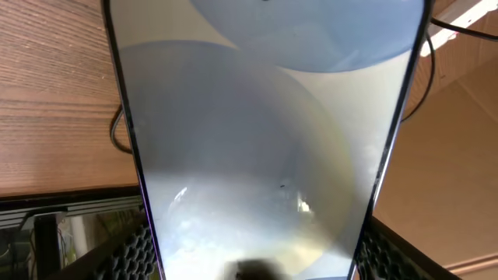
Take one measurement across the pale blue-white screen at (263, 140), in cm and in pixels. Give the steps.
True size ~ 7.6 cm
Opposite edges: (131, 140), (394, 140)
Size in the image = 394 - 131 = 263 px
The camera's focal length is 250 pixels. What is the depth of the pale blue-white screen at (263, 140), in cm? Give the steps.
Distance = focal length * true size / size in the image = 250 * 7.6 / 263 = 7.2 cm
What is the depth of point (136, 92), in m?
0.067
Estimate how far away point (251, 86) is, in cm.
6.6
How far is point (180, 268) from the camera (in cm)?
9.5
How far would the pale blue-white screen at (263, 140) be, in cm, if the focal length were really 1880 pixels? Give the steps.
Distance = focal length * true size / size in the image = 1880 * 7.6 / 263 = 54.3 cm
